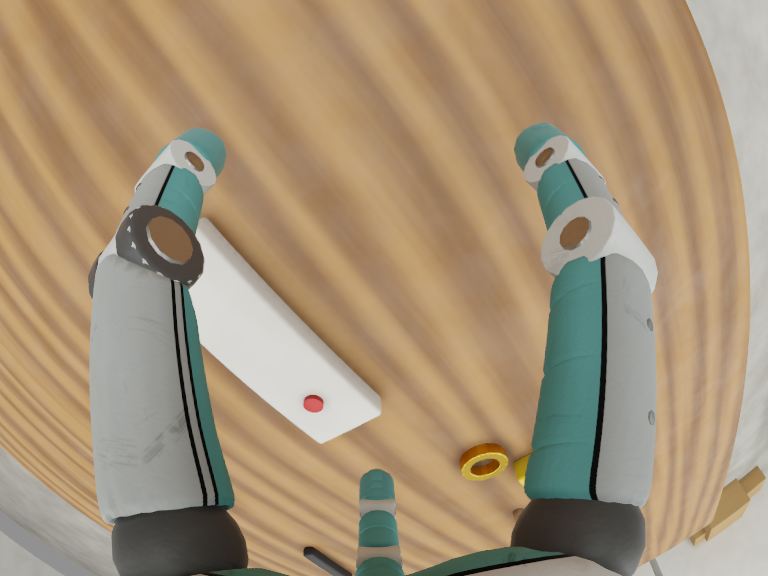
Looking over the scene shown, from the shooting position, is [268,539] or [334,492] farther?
[268,539]

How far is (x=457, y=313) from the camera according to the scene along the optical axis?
0.273 metres

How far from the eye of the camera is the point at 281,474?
36.2cm

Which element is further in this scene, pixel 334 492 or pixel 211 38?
pixel 334 492

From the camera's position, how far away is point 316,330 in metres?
0.275

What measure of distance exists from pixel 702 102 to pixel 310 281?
1.100 feet

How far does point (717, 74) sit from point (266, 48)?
161.1 cm

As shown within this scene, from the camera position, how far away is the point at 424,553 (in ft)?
1.566

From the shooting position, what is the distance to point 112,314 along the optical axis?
46mm

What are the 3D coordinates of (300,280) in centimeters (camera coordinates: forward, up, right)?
(25.6, 0.5, -5.7)

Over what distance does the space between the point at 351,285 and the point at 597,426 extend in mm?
225

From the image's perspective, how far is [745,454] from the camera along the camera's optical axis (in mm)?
2220

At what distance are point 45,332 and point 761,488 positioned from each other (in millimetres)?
6086

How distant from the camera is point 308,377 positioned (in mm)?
268

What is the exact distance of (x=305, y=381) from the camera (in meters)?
0.270

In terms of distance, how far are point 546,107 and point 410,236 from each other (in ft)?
0.405

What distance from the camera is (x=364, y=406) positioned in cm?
28.4

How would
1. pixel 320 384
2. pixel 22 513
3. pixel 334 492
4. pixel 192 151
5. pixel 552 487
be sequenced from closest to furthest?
pixel 552 487 < pixel 192 151 < pixel 320 384 < pixel 334 492 < pixel 22 513

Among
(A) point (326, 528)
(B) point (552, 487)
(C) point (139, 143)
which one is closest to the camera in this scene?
(B) point (552, 487)

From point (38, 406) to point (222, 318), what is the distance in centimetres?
36.6

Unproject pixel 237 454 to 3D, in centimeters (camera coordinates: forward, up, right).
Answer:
(34.6, -17.3, -15.2)

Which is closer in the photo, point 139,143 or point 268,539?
point 139,143

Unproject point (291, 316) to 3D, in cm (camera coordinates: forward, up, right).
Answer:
(25.8, -2.0, -6.4)
